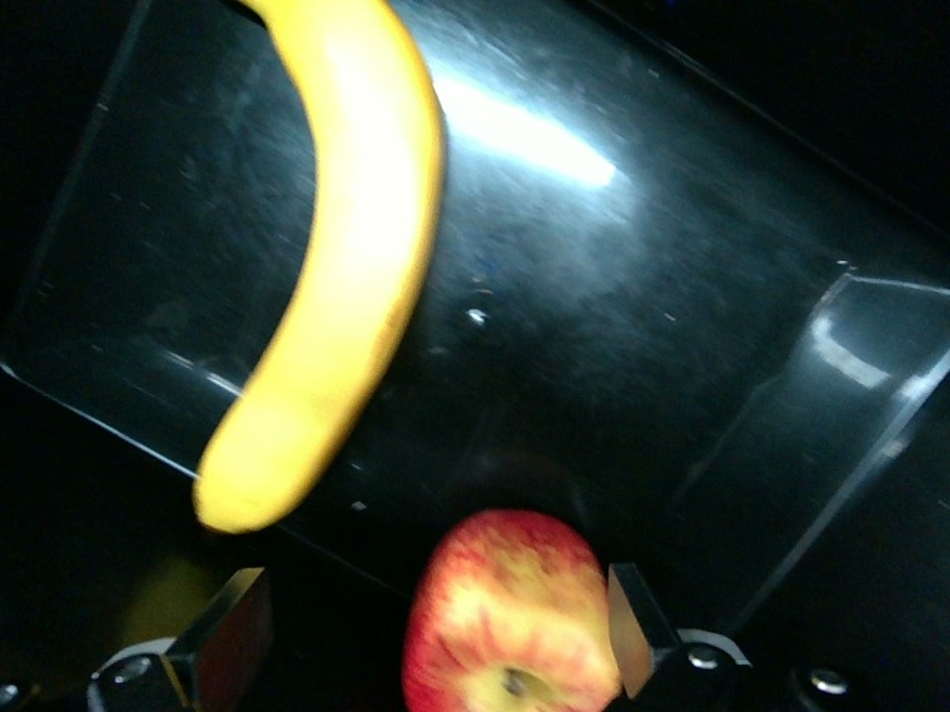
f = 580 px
### If the arm must approach the apple at <506, 631> from the side without crossing over the banana at <351, 58> in the image, should it come from the right or left?
right

### If someone viewed this photo upside down, would the banana at <351, 58> look lower than the apple at <506, 631> to them?
yes

### After swapping the apple at <506, 631> with the banana at <351, 58>, is the apple at <506, 631> on the left or right side of the banana at <351, 58>, as seen by the camera?
left

